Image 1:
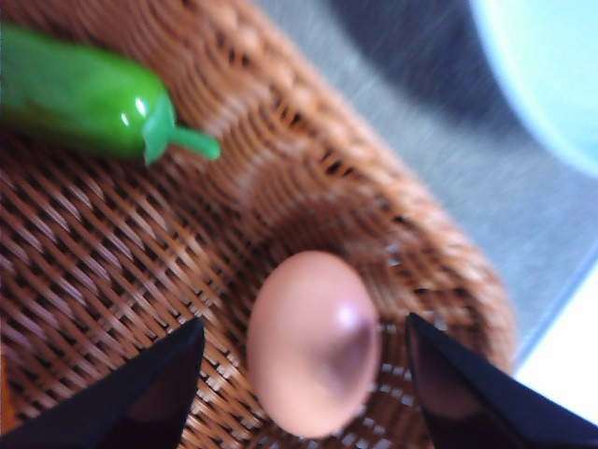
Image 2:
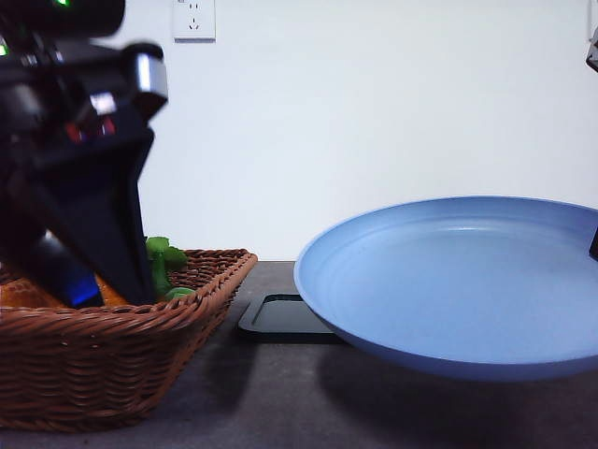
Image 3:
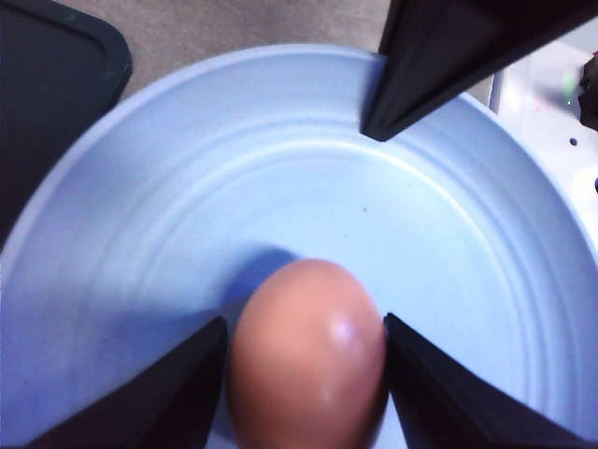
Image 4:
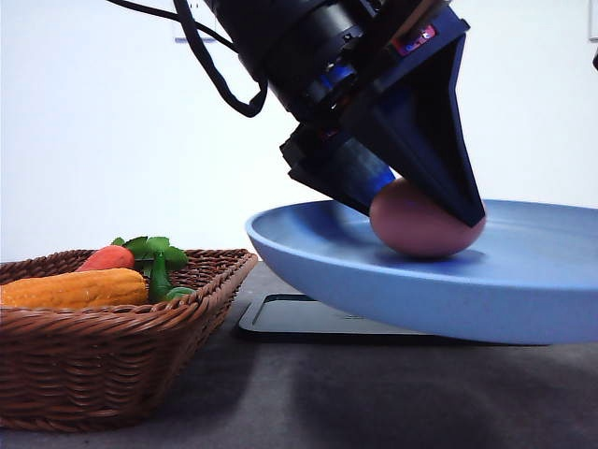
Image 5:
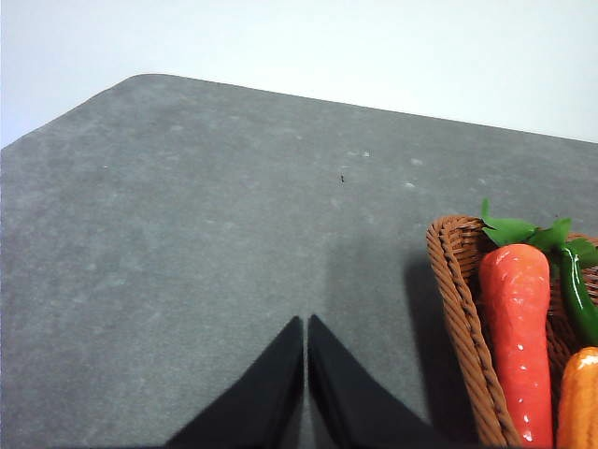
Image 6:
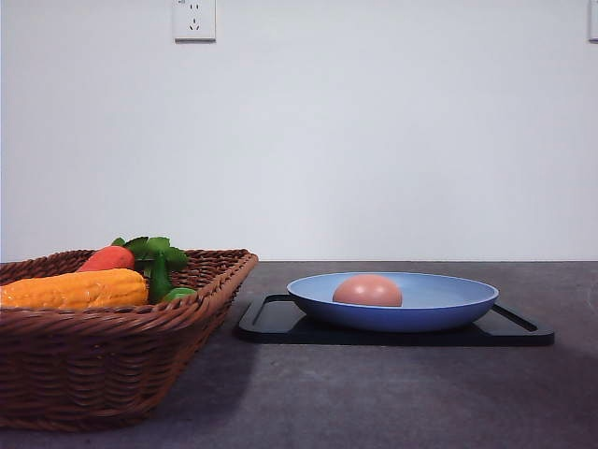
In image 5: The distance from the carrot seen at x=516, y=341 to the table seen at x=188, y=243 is 247 mm.
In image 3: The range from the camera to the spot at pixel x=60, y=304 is 112 mm.
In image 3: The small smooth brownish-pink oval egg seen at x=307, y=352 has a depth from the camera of 95 mm.
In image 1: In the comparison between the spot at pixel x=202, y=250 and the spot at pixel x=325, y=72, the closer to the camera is the spot at pixel x=202, y=250.
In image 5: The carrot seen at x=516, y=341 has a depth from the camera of 236 mm.
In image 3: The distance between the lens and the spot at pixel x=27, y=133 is 222 mm.
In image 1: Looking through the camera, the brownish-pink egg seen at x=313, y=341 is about 130 mm away.
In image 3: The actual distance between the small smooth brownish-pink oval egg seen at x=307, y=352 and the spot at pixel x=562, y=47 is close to 335 mm.
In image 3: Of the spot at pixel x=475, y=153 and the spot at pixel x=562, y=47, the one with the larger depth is the spot at pixel x=562, y=47.
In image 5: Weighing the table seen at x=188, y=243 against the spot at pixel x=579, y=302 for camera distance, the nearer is the spot at pixel x=579, y=302.
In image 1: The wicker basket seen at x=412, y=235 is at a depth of 130 mm.
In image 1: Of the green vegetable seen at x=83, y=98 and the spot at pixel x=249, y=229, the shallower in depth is the green vegetable seen at x=83, y=98.
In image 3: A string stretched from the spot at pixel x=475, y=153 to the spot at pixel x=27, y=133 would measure 219 mm.
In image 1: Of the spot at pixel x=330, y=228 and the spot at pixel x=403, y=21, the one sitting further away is the spot at pixel x=403, y=21.
